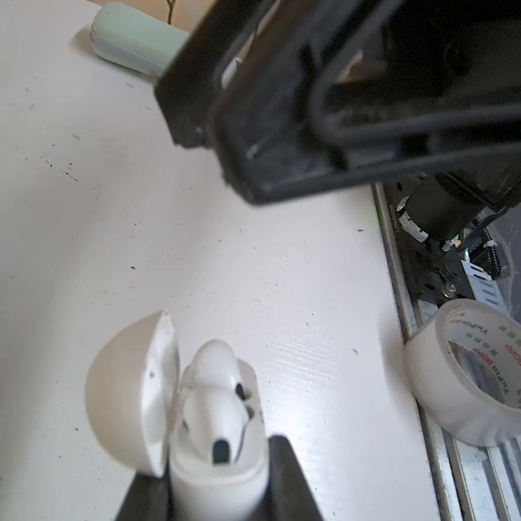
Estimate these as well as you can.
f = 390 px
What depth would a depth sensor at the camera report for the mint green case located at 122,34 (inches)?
18 inches
